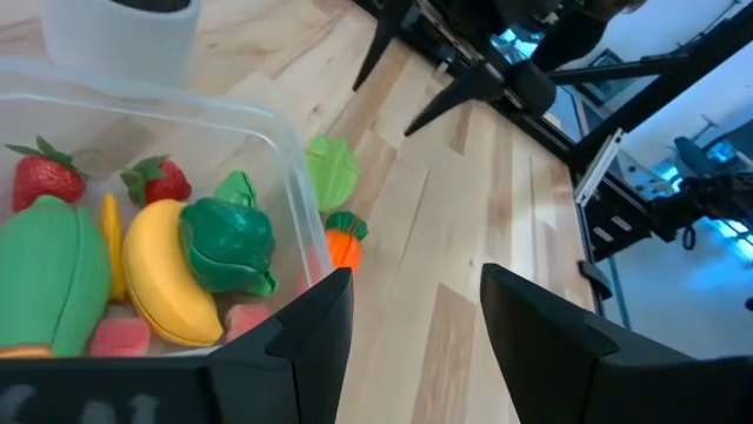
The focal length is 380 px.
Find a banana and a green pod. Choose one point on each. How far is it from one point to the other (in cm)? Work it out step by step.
Banana: pixel (177, 306), depth ≈ 19.7 cm
Green pod: pixel (226, 229), depth ≈ 20.6 cm
Difference in the image plane ≈ 4.6 cm
Depth difference = 20.6 - 19.7 = 0.9 cm
Total distance = sqrt(difference in the image plane^2 + depth difference^2) = sqrt(4.6^2 + 0.9^2) = 4.7 cm
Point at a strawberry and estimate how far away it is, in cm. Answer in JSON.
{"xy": [48, 176], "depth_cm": 20.1}
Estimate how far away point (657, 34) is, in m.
3.733
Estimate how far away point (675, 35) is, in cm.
366.2
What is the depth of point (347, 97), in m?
0.459
